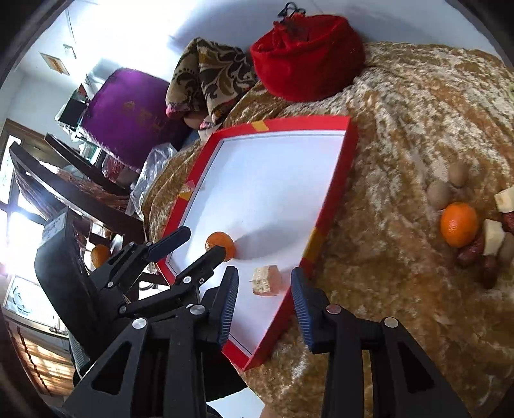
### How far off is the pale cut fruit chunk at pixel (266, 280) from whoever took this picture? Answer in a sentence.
From the viewpoint of this photo, the pale cut fruit chunk at pixel (266, 280) is 16.4 cm away.

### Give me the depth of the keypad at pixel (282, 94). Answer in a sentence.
I can't find the keypad in this picture.

